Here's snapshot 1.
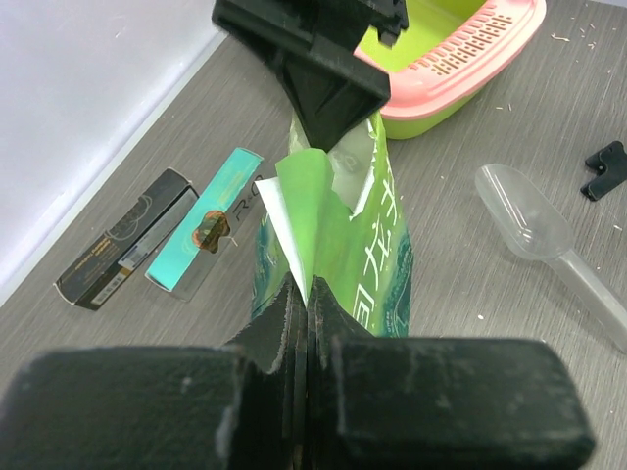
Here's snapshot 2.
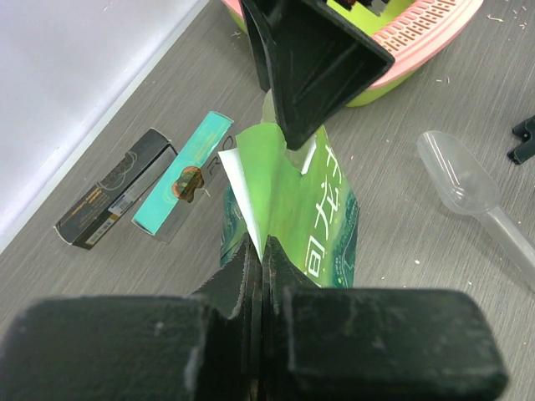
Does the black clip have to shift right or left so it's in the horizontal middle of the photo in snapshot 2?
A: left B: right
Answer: A
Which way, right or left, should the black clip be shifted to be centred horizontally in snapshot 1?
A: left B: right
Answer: A
